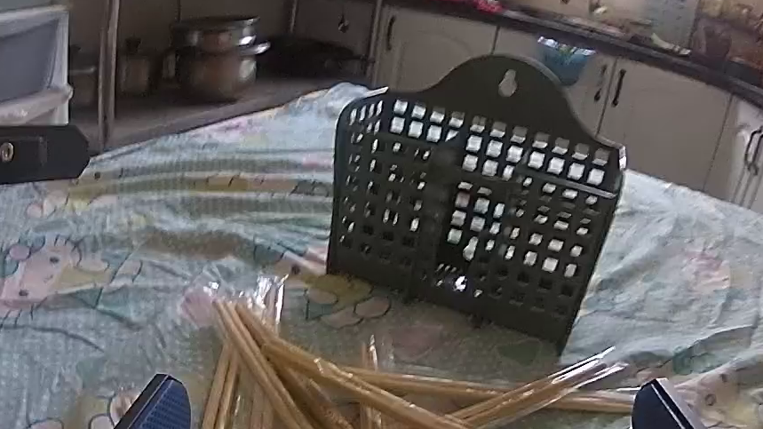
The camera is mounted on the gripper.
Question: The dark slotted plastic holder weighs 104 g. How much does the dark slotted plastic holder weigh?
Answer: It weighs 104 g.

Question: I'm wondering whether the dark green slotted utensil holder near (x=471, y=218) is less wide than 0.14 m. (Y/N)
Answer: N

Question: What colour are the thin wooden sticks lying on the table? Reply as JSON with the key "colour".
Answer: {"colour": "light brown"}

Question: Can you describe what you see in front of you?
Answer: A dark slotted plastic holder stands on a table with a patterned cover, and a pile of wooden sticks, some in clear wrappers, lies in front of it. Behind the table is a kitchen with white cabinets, a dark countertop and metal pots on a shelf. The tips of your gripper show at the bottom edge of the view.

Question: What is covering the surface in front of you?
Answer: It is covered with a pale, wrinkled cloth printed with colourful cartoon designs.

